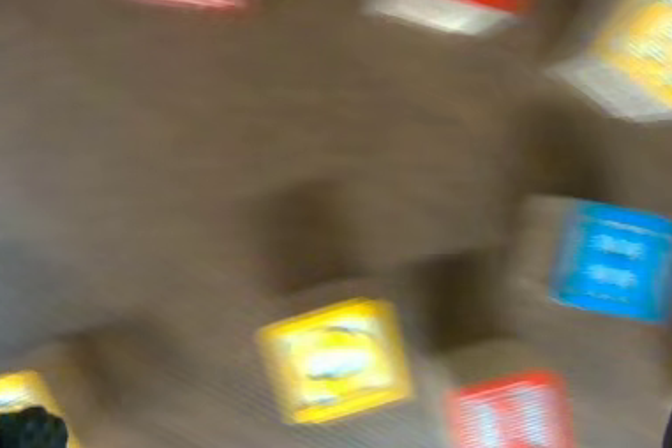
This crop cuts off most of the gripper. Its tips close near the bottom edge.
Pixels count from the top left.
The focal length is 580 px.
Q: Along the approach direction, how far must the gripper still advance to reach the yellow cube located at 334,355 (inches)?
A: about 2.6 in
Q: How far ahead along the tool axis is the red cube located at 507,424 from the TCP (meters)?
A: about 0.058 m
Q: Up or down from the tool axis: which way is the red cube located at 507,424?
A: down
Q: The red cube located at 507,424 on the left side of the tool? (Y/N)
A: N
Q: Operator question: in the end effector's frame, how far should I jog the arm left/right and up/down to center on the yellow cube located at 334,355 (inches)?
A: left by 0.1 in and down by 1.3 in
